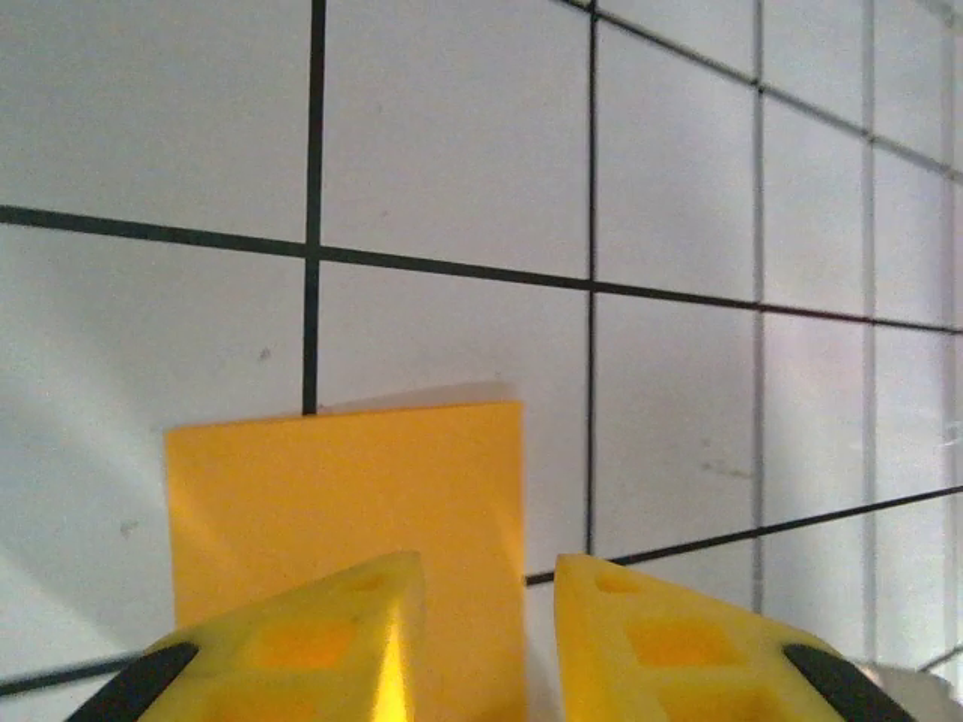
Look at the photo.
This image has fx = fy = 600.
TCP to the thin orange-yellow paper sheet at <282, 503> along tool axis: 53 millimeters
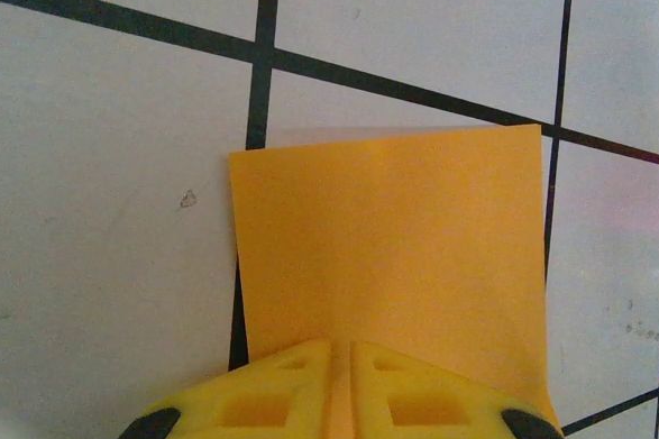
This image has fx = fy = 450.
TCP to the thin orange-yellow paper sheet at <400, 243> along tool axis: 21 millimeters
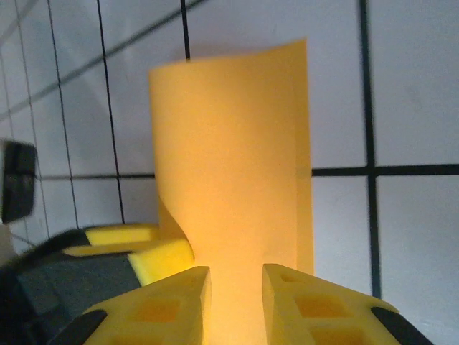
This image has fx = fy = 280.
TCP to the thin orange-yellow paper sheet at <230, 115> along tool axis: 82 millimeters
